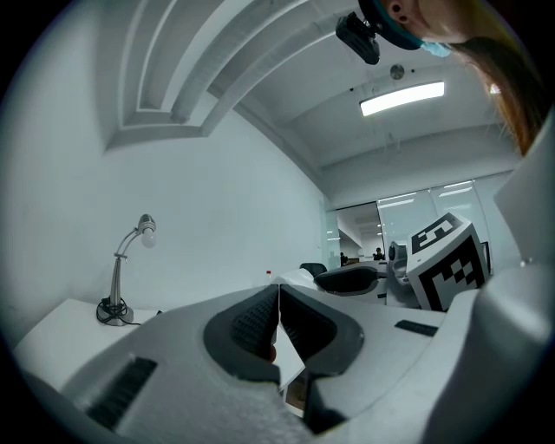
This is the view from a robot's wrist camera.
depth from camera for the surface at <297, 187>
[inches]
Around 65.8in
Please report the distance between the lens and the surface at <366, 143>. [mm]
Around 2162mm
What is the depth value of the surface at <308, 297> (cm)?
Around 7.8cm
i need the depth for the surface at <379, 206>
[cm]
Around 214.9cm
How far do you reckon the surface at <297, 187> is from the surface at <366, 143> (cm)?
Around 200.1cm
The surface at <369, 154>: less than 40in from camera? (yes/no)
No
